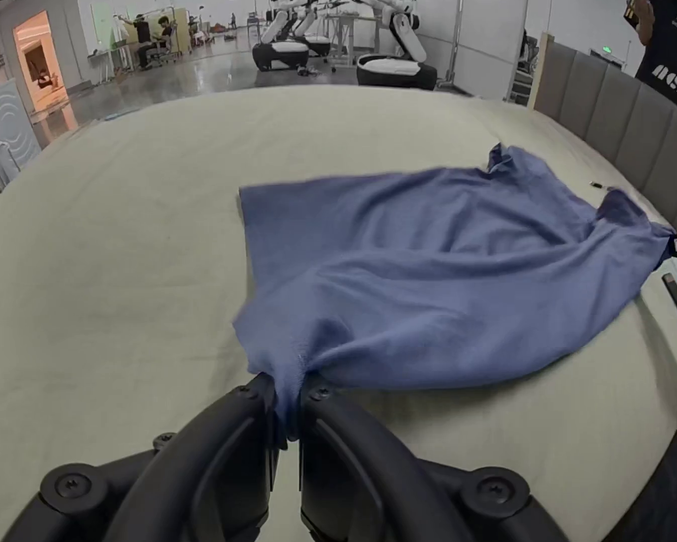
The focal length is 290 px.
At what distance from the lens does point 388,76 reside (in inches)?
79.90

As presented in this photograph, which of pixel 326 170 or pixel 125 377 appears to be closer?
pixel 125 377

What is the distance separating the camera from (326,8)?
3165 mm

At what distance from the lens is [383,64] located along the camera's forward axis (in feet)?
6.615

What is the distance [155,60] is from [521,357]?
23.926 ft

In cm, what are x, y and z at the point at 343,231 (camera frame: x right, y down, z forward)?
(0.6, -4.3, 31.5)

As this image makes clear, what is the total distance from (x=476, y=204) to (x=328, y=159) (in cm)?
24.3

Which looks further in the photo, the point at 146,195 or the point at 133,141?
the point at 133,141

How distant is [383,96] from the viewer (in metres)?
0.768

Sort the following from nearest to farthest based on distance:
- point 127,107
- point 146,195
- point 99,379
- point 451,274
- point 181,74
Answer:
point 99,379 < point 451,274 < point 146,195 < point 127,107 < point 181,74

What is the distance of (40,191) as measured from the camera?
0.368 m

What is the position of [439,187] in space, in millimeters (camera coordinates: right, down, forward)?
(149, -118, 390)

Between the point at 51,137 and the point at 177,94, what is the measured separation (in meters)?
1.742

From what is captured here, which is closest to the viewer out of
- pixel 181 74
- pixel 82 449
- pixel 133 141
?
pixel 82 449

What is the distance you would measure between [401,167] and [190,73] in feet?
15.592

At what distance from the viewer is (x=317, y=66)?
3.188 metres

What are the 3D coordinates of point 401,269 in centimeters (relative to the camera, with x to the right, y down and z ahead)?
(5.9, -0.1, 26.5)

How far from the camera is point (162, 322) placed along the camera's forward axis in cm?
23.0

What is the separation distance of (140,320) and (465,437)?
30.4 cm

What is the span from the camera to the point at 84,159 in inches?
17.82

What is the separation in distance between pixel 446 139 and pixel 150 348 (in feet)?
2.111

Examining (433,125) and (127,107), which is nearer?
(433,125)

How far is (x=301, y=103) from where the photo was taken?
65.9cm
